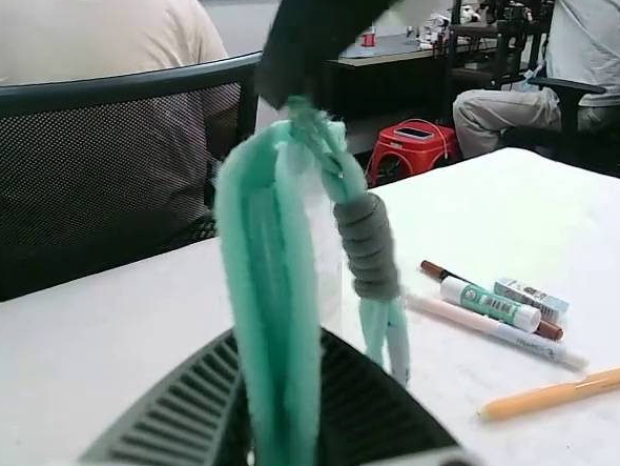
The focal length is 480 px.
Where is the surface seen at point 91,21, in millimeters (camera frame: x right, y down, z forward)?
(-275, -266, 590)

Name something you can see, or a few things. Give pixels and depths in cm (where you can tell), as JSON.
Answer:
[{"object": "orange pencil", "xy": [557, 393], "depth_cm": 34.2}, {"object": "eraser", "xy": [531, 296]}, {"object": "chair", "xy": [94, 164]}, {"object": "white pen", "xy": [493, 330], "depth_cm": 39.5}, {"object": "brown marker", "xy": [436, 271]}, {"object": "glue stick", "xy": [489, 304], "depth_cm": 41.3}]

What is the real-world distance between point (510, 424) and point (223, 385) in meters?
0.288

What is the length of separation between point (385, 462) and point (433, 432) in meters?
0.013

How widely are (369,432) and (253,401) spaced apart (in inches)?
1.02

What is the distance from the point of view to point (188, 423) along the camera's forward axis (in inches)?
3.62

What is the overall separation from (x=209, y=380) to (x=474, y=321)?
1.120ft

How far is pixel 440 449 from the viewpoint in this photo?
8.5 centimetres

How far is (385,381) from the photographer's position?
0.105 m

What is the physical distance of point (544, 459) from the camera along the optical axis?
30.6 centimetres

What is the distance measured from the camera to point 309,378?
0.102m

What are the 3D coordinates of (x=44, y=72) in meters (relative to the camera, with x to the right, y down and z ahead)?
(-0.322, -0.195, 0.568)

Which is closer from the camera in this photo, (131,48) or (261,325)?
(261,325)

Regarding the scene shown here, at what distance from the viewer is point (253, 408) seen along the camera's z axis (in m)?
0.102

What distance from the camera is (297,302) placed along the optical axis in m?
0.103

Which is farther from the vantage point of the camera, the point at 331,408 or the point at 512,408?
the point at 512,408

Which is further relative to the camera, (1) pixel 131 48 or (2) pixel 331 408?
(1) pixel 131 48

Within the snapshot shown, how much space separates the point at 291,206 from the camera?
0.104 meters
